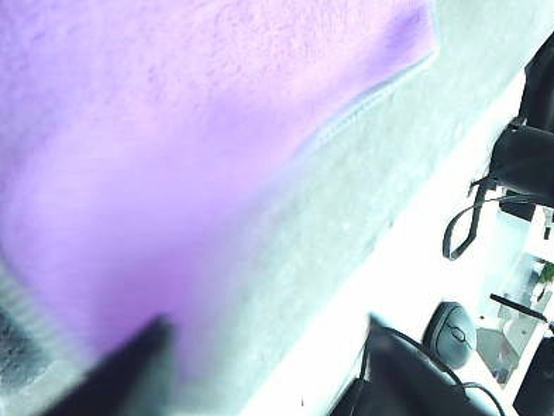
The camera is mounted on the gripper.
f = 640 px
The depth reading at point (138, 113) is 165 mm.
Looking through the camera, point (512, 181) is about 620 mm away.
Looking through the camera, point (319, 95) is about 260 mm away.
